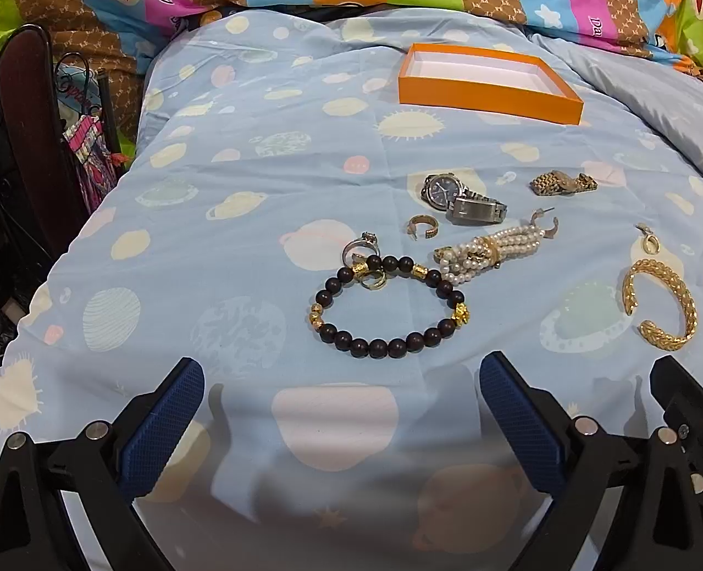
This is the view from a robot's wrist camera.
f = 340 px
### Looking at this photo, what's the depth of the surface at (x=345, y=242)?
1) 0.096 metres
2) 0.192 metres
2

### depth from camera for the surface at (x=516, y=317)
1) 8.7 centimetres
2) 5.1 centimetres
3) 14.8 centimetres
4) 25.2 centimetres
3

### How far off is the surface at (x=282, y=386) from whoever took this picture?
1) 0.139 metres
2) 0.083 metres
1

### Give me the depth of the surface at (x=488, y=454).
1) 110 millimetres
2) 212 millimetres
1

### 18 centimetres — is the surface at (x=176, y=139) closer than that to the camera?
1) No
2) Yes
1

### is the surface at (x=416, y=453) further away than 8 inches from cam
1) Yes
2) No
2

